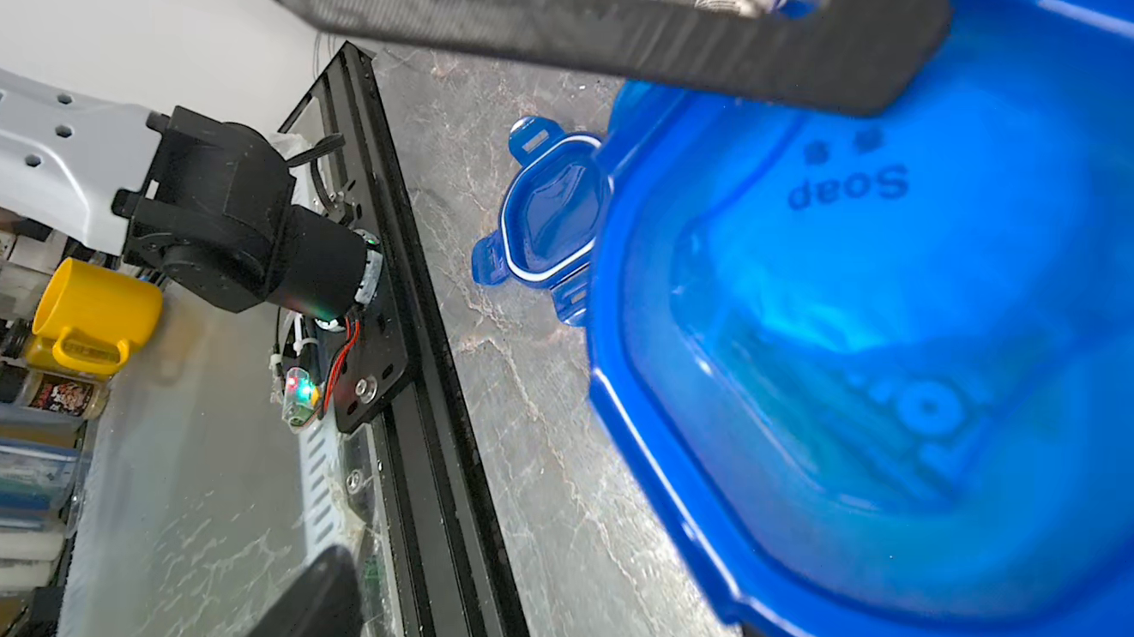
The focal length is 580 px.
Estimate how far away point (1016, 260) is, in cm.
6.3
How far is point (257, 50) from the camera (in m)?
0.599
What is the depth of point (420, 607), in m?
0.277
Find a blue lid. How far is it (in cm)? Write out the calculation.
Pixel: (552, 206)
Edges: (528, 284), (575, 133)
Apparent size = √((575 − 528)² + (284 − 133)²) = 158 px
Actual size ≈ 8.5 cm
Depth = focal length × actual size ÷ apparent size = 580 × 8.5 ÷ 158 = 31.2 cm
